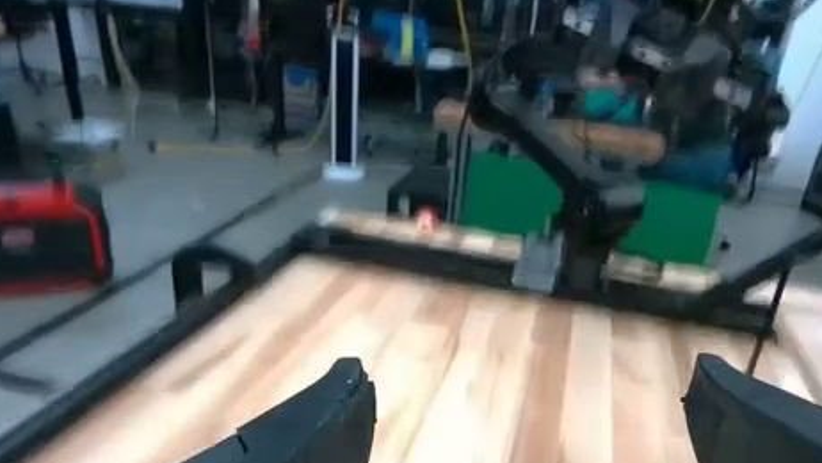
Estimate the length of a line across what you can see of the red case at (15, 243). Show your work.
Real span: about 41.4 cm
Opposite edges: (11, 184), (19, 292)
Span in pixels = sqrt((19 - 11)^2 + (292 - 184)^2) = 108 px
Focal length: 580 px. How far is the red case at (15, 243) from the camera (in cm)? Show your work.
Distance = focal length * real span / span in pixels = 580 * 41.4 / 108 = 222.3 cm
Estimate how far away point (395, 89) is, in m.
4.643
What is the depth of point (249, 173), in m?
3.899
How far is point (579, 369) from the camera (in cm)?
59.4
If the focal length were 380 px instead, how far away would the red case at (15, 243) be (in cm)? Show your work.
Distance = focal length * real span / span in pixels = 380 * 41.4 / 108 = 145.7 cm
